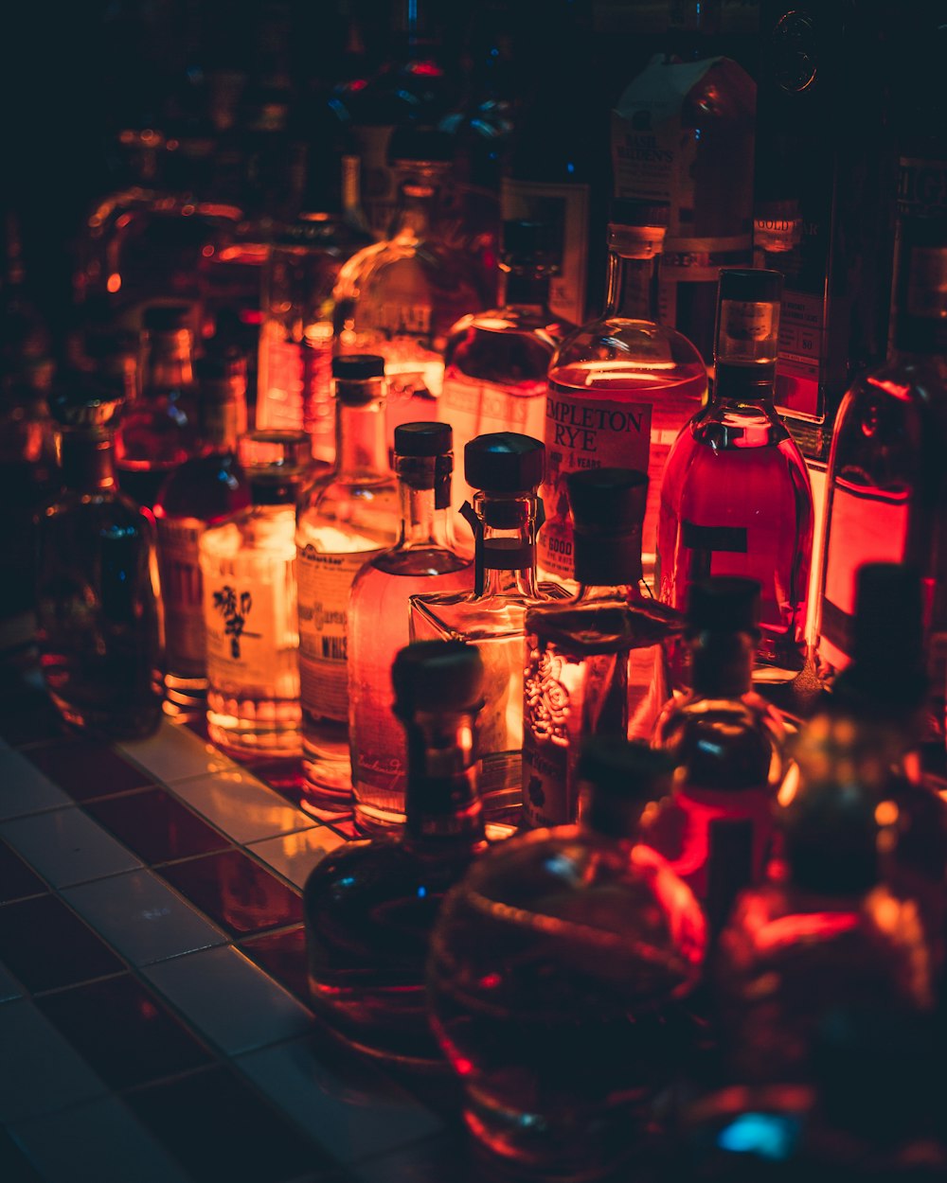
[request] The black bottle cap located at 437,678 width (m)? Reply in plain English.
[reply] 0.04 m wide.
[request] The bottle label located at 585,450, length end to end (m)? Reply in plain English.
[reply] It comes to about 0.10 m.
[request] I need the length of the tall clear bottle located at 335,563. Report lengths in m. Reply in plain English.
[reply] Looks like 0.29 m.
